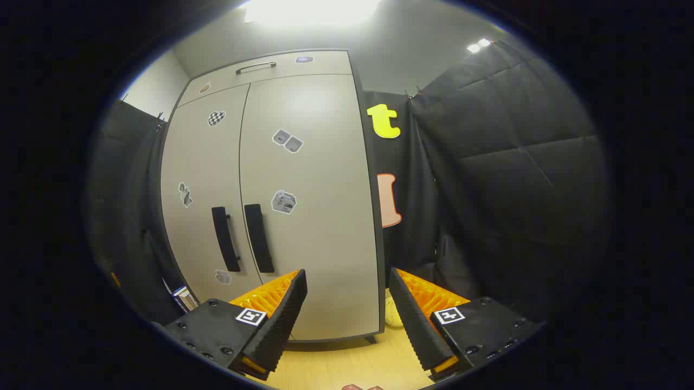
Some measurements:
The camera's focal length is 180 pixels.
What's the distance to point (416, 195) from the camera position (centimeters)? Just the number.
87.4

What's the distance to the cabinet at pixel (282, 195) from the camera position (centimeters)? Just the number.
27.7

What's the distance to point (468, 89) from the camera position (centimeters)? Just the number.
46.2

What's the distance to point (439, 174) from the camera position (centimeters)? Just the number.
80.2

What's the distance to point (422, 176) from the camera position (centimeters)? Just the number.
87.0

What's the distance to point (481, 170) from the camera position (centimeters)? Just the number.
53.8

